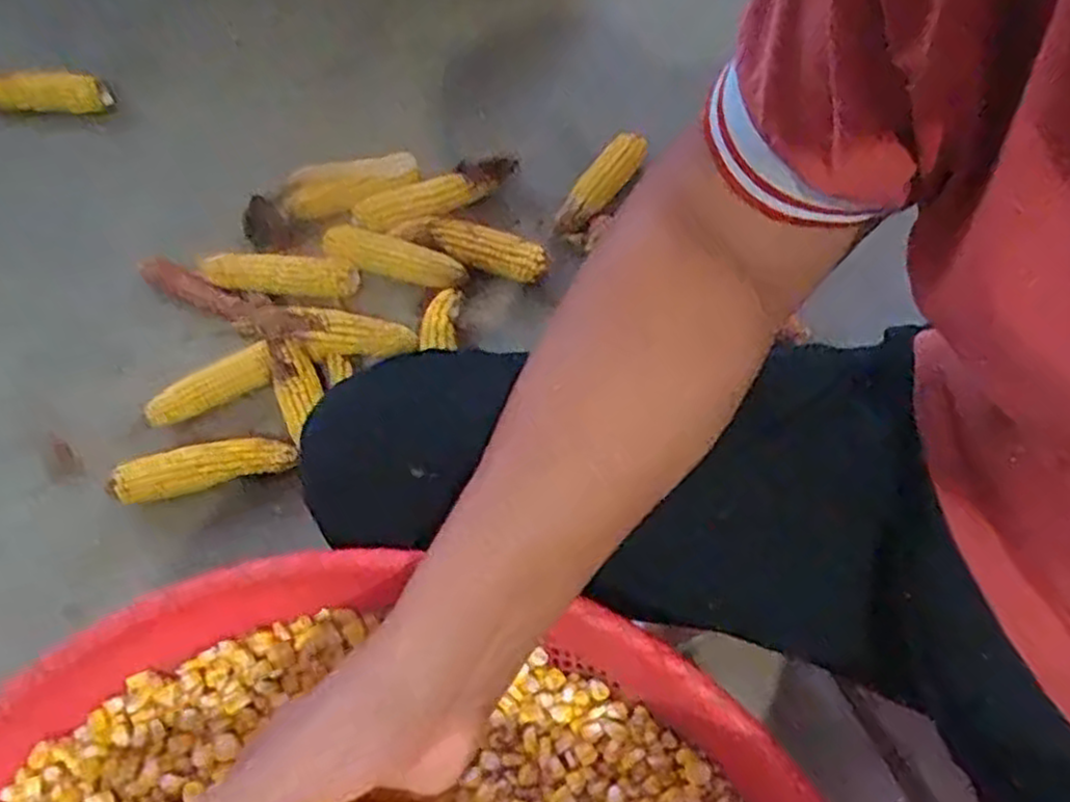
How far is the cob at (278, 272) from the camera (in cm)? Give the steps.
Endpoints: (197, 268), (360, 280)
Actual size ≈ 19.5 cm
Apparent size = √((360 − 197)² + (280 − 268)²) = 163 px
Focal length ≈ 790 px
Distance = focal length × actual size ÷ apparent size = 790 × 19.5 ÷ 163 = 94.5 cm
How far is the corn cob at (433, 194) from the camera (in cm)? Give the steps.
Endpoints: (354, 223), (517, 162)
Actual size ≈ 22.6 cm
Apparent size = √((517 − 354)² + (223 − 162)²) = 174 px
Distance = focal length × actual size ÷ apparent size = 790 × 22.6 ÷ 174 = 102.6 cm
